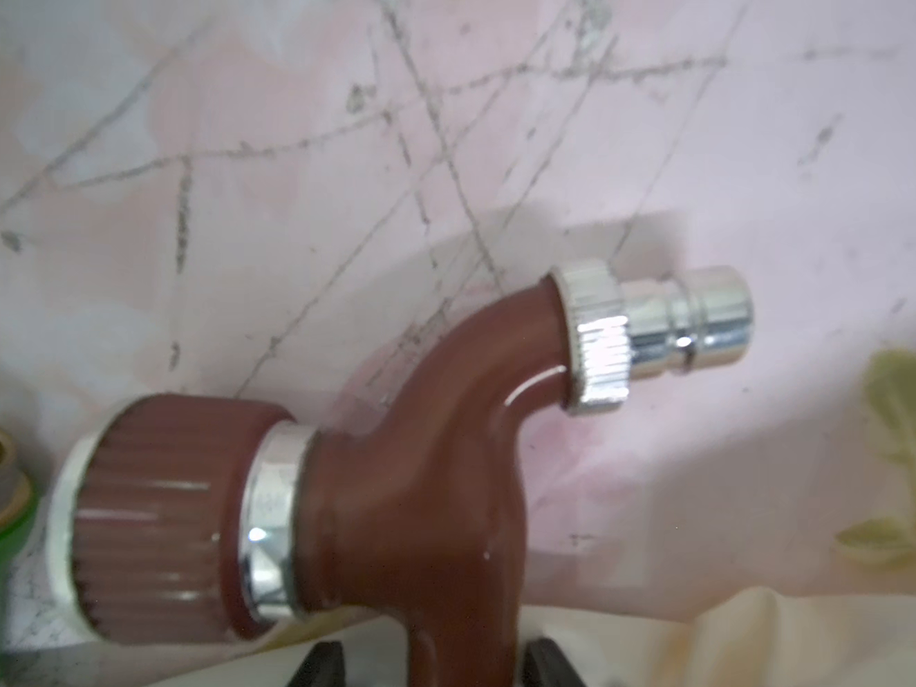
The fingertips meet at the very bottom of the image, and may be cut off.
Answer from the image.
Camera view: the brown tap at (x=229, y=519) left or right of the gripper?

left

